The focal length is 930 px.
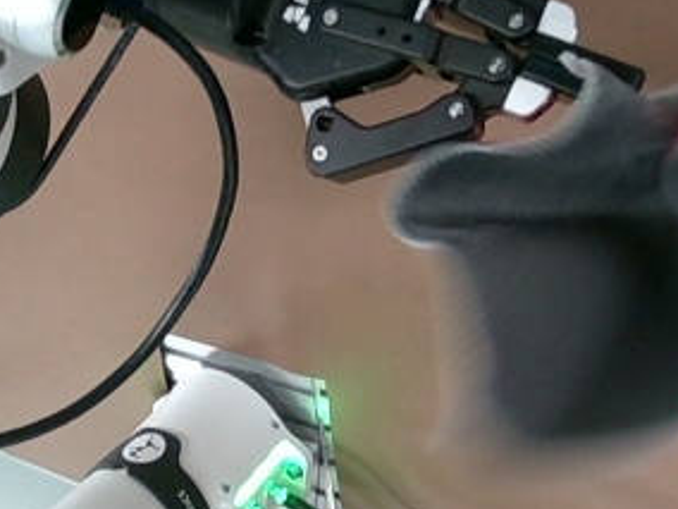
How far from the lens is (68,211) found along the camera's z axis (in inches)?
35.75

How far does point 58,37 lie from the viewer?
277 millimetres

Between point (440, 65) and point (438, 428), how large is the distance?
1.679 ft

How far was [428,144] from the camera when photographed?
0.322m

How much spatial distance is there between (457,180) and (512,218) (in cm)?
1.7

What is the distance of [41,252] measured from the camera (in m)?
0.965

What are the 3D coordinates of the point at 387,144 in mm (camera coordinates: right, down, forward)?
(17, -38, 327)

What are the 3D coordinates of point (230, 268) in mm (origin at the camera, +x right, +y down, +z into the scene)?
(-95, 13, 818)

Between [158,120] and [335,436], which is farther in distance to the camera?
[335,436]

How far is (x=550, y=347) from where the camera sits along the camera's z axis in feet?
0.771

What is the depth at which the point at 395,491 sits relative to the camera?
83.0 cm

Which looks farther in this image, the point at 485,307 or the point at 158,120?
the point at 158,120

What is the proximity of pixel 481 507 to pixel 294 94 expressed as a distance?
0.551 m

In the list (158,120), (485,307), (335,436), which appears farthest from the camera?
(335,436)

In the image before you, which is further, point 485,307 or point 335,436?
point 335,436

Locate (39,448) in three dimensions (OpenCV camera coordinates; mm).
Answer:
(-374, 243, 1159)

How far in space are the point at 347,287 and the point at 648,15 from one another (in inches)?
12.83

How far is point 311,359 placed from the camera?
814 millimetres

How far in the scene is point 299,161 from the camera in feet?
2.360

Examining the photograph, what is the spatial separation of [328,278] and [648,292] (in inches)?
20.83

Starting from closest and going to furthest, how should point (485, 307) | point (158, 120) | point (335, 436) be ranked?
point (485, 307), point (158, 120), point (335, 436)

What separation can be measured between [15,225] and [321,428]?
15.30 inches

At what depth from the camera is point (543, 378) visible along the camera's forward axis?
0.235 m
